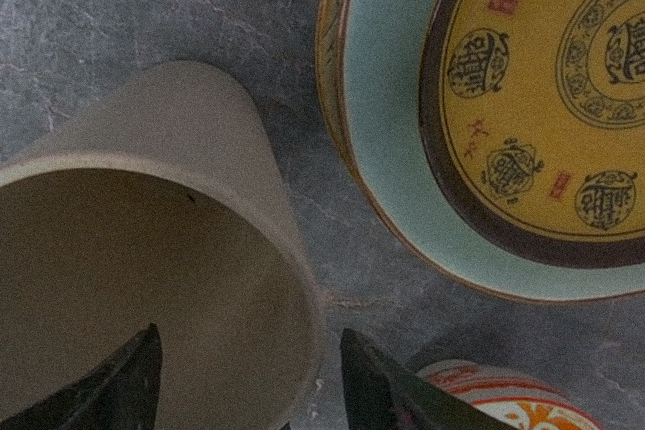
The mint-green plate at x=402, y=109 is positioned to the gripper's right.
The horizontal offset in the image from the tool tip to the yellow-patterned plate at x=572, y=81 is 11.0 centimetres right.
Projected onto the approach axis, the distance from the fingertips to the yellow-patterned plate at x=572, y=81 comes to 8.9 centimetres.
